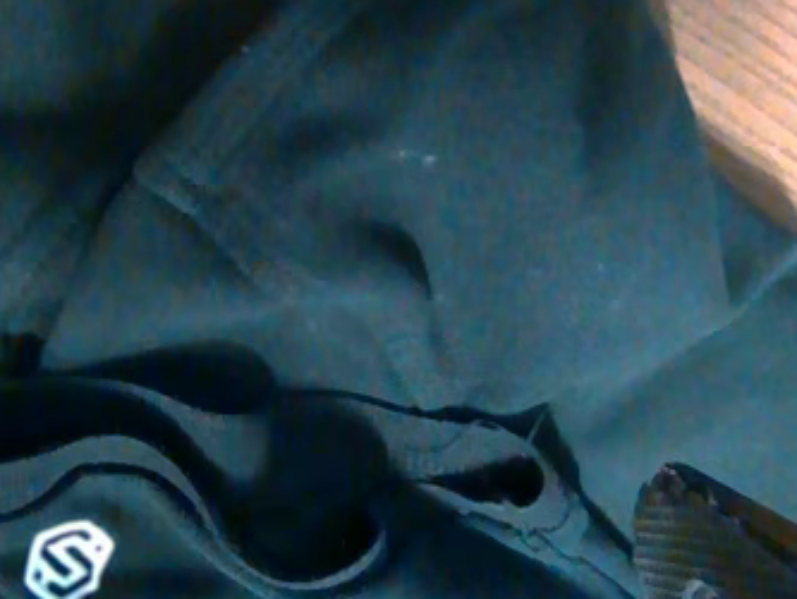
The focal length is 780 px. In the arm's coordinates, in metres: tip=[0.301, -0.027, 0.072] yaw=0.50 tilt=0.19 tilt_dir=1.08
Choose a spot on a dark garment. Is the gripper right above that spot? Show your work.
Dark garment: pixel (209, 195)
Going straight down, the gripper lands at: (241, 286)
Gap right in the image ≈ -0.005 m
Gap up in the image ≈ 0.018 m
Image right, in the arm's axes = (cos(yaw), sin(yaw)) = (cos(0.50), sin(0.50)) = (0.878, 0.479)
Image up, in the arm's axes = (-sin(yaw), cos(yaw)) = (-0.479, 0.878)
Move = gap right · image right + gap up · image up = -0.005 · (0.878, 0.479) + 0.018 · (-0.479, 0.878) = (-0.013, 0.013) m
Goal = tip + move = (0.301, -0.027) + (-0.013, 0.013) = (0.288, -0.014) m
Distance to move = √((-0.013)² + 0.013²) = 0.018 m
Lined up (within 0.02 m)? 0.018 < 0.02, so yes
